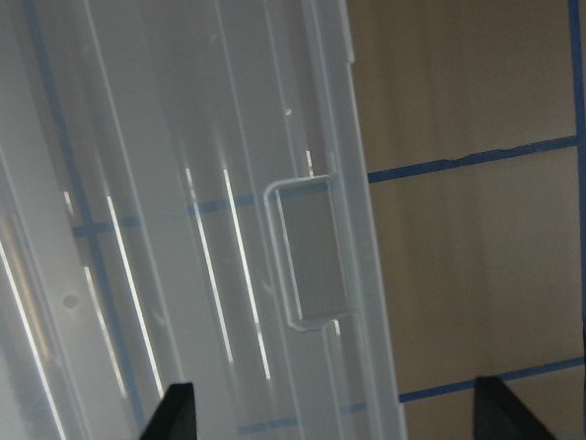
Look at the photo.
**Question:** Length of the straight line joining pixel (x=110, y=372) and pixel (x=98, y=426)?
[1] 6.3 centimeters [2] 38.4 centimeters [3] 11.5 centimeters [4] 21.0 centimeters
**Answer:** 1

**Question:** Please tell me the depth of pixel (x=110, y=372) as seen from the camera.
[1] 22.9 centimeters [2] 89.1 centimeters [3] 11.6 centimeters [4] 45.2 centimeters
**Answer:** 4

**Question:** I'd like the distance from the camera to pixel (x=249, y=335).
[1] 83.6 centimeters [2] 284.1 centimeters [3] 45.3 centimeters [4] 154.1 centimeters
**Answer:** 3

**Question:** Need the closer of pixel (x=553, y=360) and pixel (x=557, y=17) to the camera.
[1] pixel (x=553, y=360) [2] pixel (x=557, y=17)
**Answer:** 2

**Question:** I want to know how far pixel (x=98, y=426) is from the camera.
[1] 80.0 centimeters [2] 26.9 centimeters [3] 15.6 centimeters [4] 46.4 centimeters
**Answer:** 4

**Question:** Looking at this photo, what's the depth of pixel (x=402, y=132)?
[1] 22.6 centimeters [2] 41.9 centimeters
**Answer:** 2

